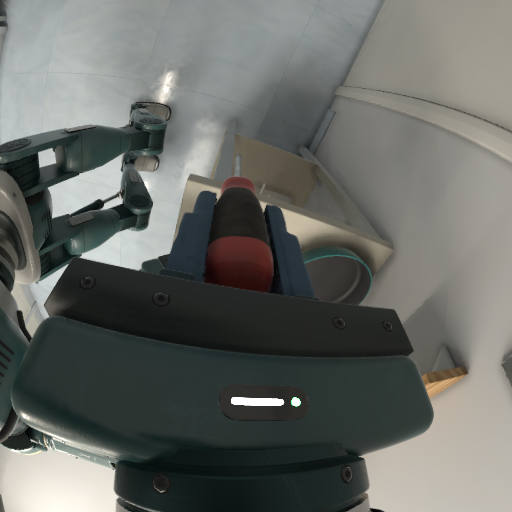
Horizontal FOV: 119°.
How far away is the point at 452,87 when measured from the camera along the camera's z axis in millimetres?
351

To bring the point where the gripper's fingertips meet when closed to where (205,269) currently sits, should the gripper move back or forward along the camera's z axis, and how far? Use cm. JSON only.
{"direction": "back", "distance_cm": 5.3}

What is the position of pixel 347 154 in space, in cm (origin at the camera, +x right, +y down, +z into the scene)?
(32.6, -36.2, 78.6)

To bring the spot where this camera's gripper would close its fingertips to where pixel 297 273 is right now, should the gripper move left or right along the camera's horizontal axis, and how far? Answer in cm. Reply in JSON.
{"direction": "right", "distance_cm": 2.8}

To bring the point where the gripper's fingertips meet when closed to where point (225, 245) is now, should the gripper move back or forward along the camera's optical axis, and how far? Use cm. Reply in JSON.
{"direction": "back", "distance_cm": 5.3}

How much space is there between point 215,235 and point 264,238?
0.021 metres

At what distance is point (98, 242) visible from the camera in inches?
24.67

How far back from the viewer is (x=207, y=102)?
0.951 m

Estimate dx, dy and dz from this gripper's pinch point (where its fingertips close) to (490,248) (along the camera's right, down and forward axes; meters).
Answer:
(0.396, 0.015, 0.125)

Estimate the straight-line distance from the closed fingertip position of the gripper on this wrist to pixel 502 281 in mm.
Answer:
409

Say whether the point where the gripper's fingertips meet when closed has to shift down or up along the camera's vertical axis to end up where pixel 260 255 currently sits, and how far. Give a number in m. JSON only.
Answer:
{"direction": "down", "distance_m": 0.027}

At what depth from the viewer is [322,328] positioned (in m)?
0.065

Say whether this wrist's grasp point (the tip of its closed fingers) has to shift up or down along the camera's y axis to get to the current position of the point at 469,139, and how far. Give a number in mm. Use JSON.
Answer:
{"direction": "up", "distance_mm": 205}

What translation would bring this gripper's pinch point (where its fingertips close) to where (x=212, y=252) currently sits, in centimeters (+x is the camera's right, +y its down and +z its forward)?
(-0.6, 2.6, -5.4)

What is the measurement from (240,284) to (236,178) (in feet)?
0.303

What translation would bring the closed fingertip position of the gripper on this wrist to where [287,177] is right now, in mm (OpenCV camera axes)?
(132, -276, 763)

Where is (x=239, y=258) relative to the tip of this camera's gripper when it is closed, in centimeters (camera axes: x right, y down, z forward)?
(0.5, 2.8, -5.6)

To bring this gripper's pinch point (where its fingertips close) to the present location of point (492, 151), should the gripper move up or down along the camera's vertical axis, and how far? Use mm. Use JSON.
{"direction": "up", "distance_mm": 163}

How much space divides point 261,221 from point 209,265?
38 millimetres

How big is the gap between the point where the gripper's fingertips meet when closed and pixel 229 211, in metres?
0.032
